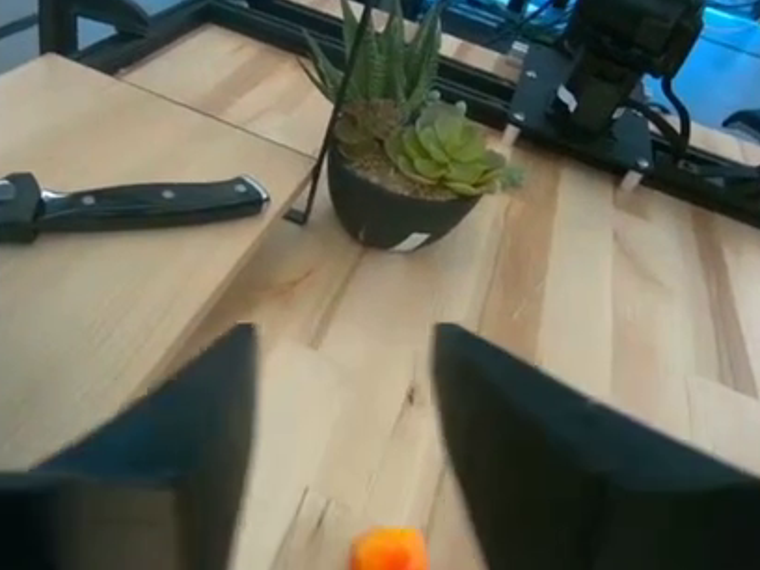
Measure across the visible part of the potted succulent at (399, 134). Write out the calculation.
Real size ≈ 14.1 cm
Edges: (343, 24), (448, 232)
Size in the image = √((448 − 343)² + (232 − 24)²) = 233 px
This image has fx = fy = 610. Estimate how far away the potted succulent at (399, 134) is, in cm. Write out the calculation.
Depth = focal length × real size / size in the image = 610 × 14.1 / 233 = 36.9 cm
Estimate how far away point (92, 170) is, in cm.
31.5
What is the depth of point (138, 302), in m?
0.257
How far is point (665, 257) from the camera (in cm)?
44.2
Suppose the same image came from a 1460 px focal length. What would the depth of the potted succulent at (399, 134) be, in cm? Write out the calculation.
Depth = focal length × real size / size in the image = 1460 × 14.1 / 233 = 88.4 cm
